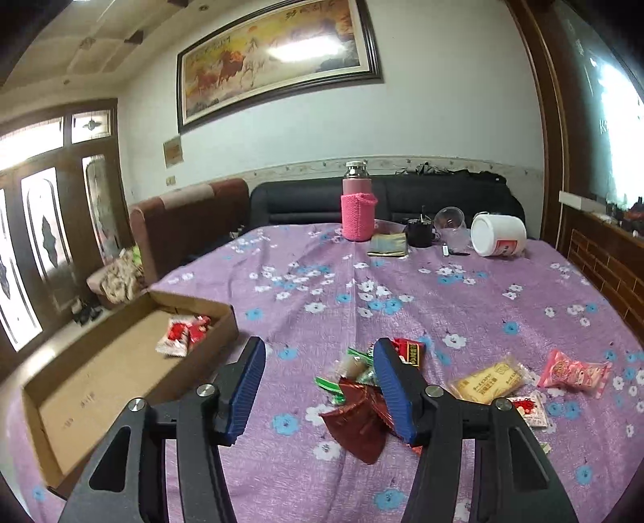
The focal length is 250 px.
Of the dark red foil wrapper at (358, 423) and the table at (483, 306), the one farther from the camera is the table.
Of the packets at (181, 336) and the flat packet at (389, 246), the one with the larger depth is the flat packet.
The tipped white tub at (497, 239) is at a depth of 378 mm.
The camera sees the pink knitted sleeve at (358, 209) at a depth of 540 mm.
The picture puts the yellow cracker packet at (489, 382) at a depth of 168 mm.
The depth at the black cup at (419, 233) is 502 mm.
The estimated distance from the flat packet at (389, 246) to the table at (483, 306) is 257 mm.
